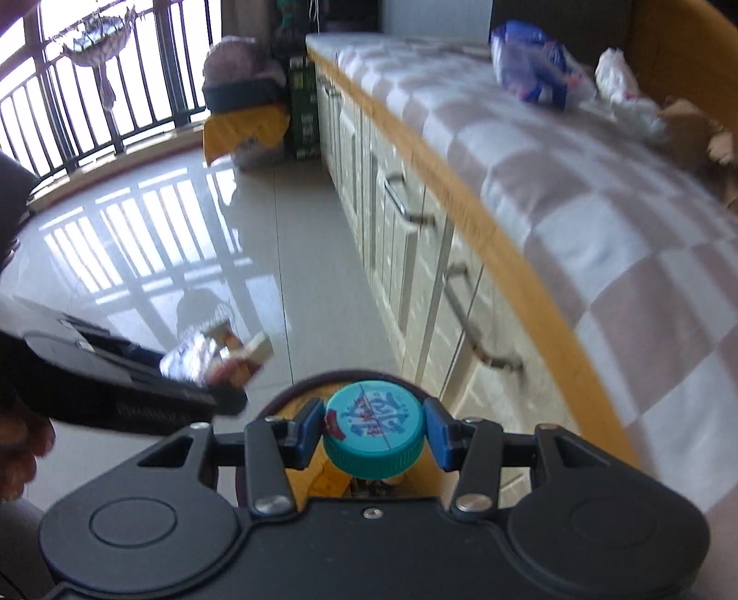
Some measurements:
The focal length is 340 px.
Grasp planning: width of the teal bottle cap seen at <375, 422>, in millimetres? 38 millimetres
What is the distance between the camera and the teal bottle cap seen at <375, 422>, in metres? 0.131 metres
